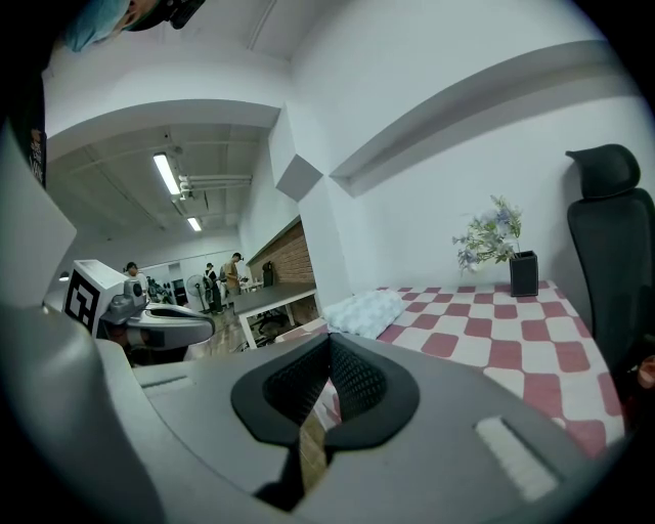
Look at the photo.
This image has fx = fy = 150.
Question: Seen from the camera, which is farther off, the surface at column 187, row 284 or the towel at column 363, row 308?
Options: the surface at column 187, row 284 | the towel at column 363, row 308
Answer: the surface at column 187, row 284

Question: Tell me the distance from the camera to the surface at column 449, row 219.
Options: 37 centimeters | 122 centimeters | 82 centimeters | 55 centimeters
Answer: 55 centimeters

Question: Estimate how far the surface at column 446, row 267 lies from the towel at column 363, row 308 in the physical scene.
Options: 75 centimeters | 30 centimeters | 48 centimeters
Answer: 48 centimeters

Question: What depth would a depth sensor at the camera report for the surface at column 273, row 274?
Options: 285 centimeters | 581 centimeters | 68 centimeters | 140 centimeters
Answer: 285 centimeters

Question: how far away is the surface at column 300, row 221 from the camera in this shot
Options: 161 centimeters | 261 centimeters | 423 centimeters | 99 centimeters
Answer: 161 centimeters

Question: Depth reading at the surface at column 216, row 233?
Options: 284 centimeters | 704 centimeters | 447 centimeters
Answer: 447 centimeters

